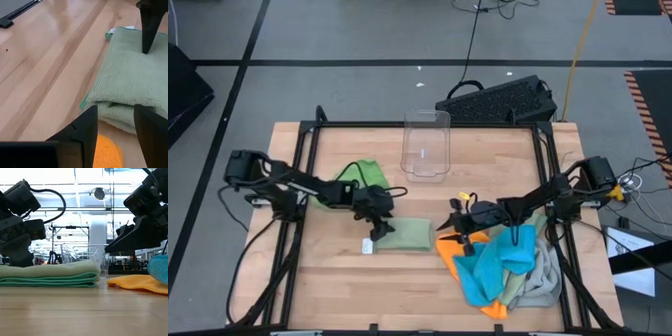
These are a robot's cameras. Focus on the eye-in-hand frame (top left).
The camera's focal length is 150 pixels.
Seen from the wrist camera, the folded sage green towel @ (138, 80) is offset from the fingertips by 0.034 m right.
Along where the gripper points, the separation between its tips and the folded sage green towel @ (138, 80) is 0.076 m.
